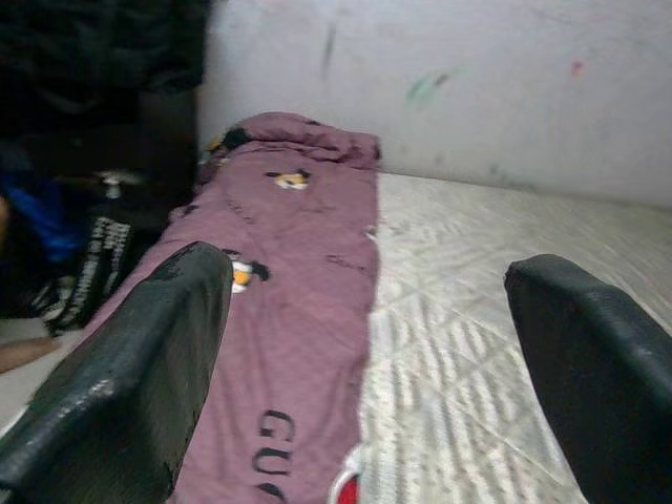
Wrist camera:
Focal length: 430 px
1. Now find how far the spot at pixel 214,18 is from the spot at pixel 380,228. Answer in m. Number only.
0.763
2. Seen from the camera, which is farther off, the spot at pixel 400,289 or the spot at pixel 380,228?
spot at pixel 380,228
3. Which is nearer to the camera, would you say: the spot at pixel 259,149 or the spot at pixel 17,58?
spot at pixel 17,58
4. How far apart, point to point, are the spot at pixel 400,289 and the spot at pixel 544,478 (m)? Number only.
0.379
